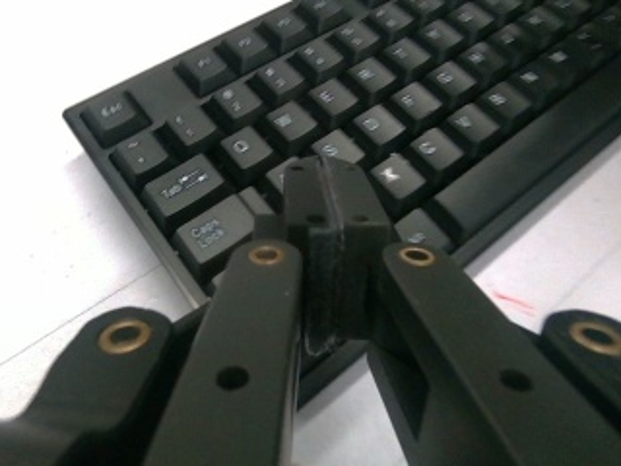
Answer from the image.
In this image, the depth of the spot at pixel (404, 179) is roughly 5.4 in.
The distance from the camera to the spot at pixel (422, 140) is 5.7 in.
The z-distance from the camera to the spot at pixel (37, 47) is 7.0 in.
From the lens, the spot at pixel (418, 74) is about 6.4 in away.
